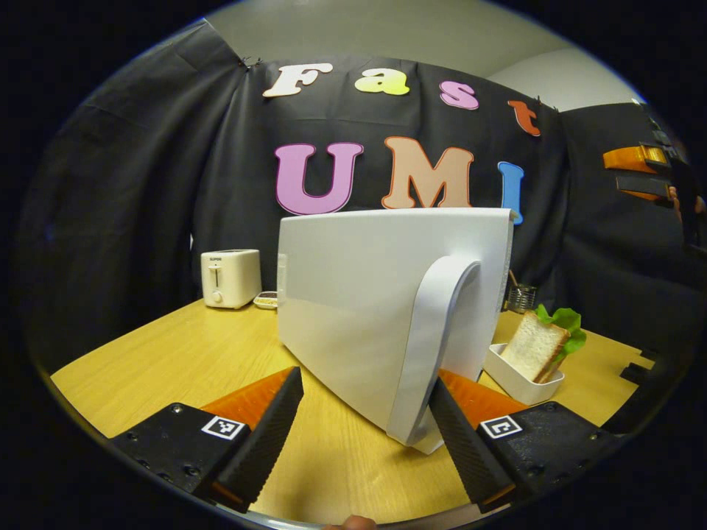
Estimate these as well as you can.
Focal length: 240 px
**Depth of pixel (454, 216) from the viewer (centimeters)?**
roughly 12.9 cm

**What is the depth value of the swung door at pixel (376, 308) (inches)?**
roughly 6.8 in

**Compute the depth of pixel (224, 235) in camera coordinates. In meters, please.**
roughly 0.771 m

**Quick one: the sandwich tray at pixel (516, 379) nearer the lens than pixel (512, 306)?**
yes

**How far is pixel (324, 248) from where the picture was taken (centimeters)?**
roughly 23.5 cm

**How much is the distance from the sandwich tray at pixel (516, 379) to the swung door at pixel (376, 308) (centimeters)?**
roughly 23.0 cm

